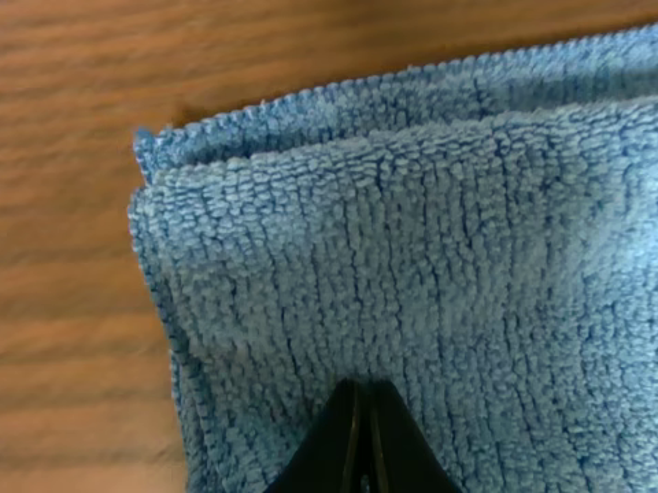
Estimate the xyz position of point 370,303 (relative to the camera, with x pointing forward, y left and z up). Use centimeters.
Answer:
(9.1, -0.9, -1.2)

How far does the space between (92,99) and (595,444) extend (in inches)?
5.28

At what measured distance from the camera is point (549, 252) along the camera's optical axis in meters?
0.09

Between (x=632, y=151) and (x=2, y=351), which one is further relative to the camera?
(x=2, y=351)

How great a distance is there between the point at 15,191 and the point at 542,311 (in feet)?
0.39

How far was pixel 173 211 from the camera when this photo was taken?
0.298ft

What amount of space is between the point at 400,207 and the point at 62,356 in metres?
0.08

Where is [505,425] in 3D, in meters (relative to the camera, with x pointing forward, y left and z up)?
(0.091, -0.037, -0.038)

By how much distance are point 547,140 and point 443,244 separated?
0.094ft

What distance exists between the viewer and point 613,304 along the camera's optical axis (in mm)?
87

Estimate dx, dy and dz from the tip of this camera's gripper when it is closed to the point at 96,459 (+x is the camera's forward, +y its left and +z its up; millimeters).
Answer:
(6, 57, -13)

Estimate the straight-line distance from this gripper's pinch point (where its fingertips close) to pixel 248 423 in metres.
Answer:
0.02

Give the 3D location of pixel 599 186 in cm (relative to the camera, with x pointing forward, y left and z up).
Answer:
(8.3, -5.3, 1.2)

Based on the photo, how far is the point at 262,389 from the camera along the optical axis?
9.4cm

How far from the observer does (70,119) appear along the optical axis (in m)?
0.10

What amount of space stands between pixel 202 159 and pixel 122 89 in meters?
0.03

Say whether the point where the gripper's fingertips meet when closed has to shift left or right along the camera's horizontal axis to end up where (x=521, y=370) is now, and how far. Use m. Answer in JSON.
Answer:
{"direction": "right", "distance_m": 0.034}

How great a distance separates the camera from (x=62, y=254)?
0.10 metres

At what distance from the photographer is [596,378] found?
0.09 meters

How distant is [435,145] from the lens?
87 millimetres

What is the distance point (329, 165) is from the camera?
0.09 meters

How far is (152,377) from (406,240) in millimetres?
63

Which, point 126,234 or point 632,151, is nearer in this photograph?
point 632,151
